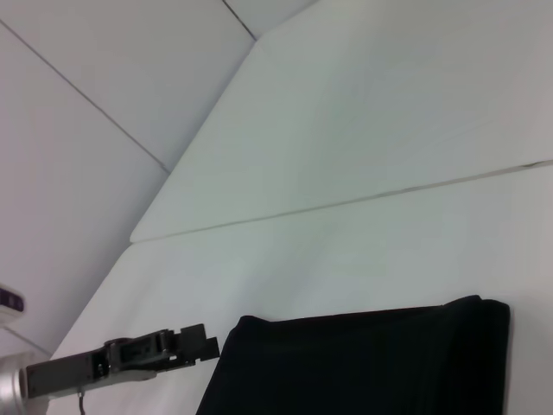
Query: Which one is more in the foreground, pixel (490, 171) or pixel (401, 121)?
Result: pixel (490, 171)
Query: If I'm looking through this camera, how far away is pixel (369, 300)?
Result: 43.3cm
Query: dist pixel (290, 279) to pixel (490, 171)?
Result: 21.1cm
Query: Report the depth value at pixel (416, 207).
Result: 46.9cm
Query: Need the farther of pixel (290, 279) and pixel (274, 22) from the camera.
Result: pixel (274, 22)
Query: What's the depth of pixel (315, 217) in this frame?
Result: 56.6cm
